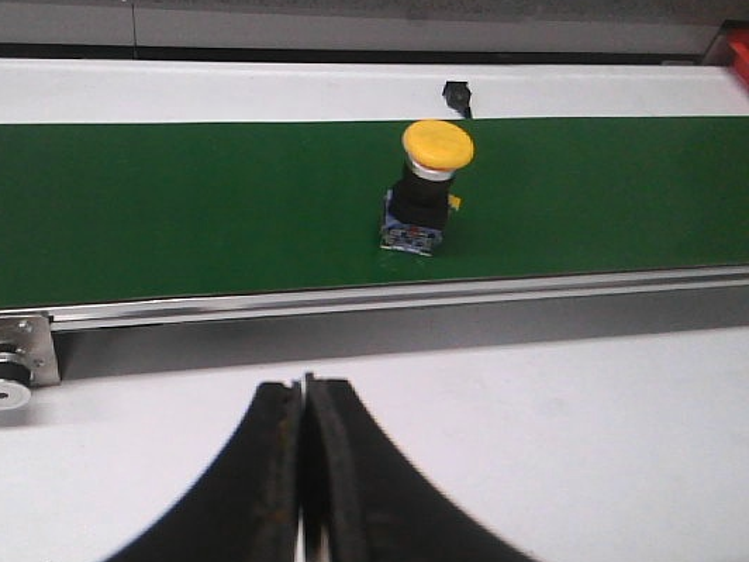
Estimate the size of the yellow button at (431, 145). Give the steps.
Real size ~ 3.8 cm
Edges: (403, 145), (472, 145)
Size in the image = 472 - 403 = 69 px
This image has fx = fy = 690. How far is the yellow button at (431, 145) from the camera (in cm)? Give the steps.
Distance from the camera = focal length * real size / size in the image = 690 * 3.8 / 69 = 38.0 cm
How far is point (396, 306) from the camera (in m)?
0.40
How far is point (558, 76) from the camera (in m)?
0.68
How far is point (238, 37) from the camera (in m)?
0.63
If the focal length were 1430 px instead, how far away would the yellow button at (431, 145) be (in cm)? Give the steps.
Distance from the camera = focal length * real size / size in the image = 1430 * 3.8 / 69 = 78.8 cm
